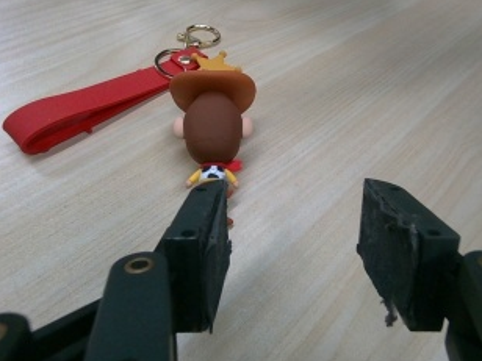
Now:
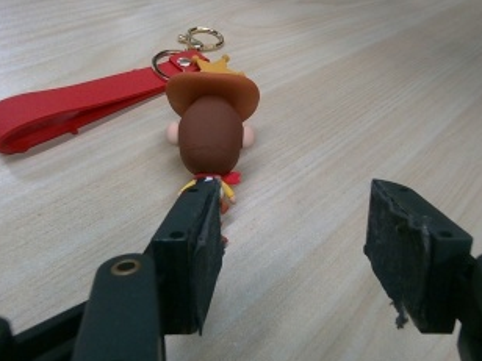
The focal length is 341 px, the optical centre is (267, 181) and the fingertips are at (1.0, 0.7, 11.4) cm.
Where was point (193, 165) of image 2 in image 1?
[198, 156]
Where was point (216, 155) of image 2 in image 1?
[219, 146]
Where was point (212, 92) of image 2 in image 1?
[212, 89]
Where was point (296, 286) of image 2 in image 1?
[297, 258]
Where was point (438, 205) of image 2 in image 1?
[426, 181]
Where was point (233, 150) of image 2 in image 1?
[234, 141]
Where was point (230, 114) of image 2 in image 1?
[230, 108]
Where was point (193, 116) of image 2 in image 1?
[196, 111]
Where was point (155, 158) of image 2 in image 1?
[164, 151]
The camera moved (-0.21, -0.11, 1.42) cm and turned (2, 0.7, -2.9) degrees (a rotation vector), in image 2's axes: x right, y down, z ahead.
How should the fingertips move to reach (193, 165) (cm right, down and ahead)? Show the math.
Match in image 1: (198, 156)
Lens distortion: small
Corrected for the turn = (198, 156) rotated by (-2, -0.7, 2.9) degrees = (195, 164)
Shift in x = 195 − 193 = 2 px, too small to triangulate
Depth ≈ 13.0 cm
Right of the camera = (x − centre x) × depth ÷ focal length = (193 − 267) × 13.0 ÷ 341 = -2.8 cm
Down from the camera = (y − centre y) × depth ÷ focal length = (165 − 181) × 13.0 ÷ 341 = -0.6 cm
Offset = (right, down, depth) − fingertips = (-2.8, -0.6, 13.0) − (1.0, 0.7, 11.4) = (-3.8, -1.3, 1.6) cm
Would the fingertips close on that exact spot? no
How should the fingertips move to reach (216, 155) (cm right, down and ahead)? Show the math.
Match in image 1: (219, 146)
Lens distortion: small
Corrected for the turn = (219, 146) rotated by (-2, -0.7, 2.9) degrees = (216, 155)
Shift in x = 216 − 216 = 0 px, too small to triangulate
Depth ≈ 12.9 cm
Right of the camera = (x − centre x) × depth ÷ focal length = (216 − 267) × 12.9 ÷ 341 = -1.9 cm
Down from the camera = (y − centre y) × depth ÷ focal length = (155 − 181) × 12.9 ÷ 341 = -1.0 cm
Offset = (right, down, depth) − fingertips = (-1.9, -1.0, 12.9) − (1.0, 0.7, 11.4) = (-2.9, -1.7, 1.5) cm
Would the fingertips close on that exact spot? no
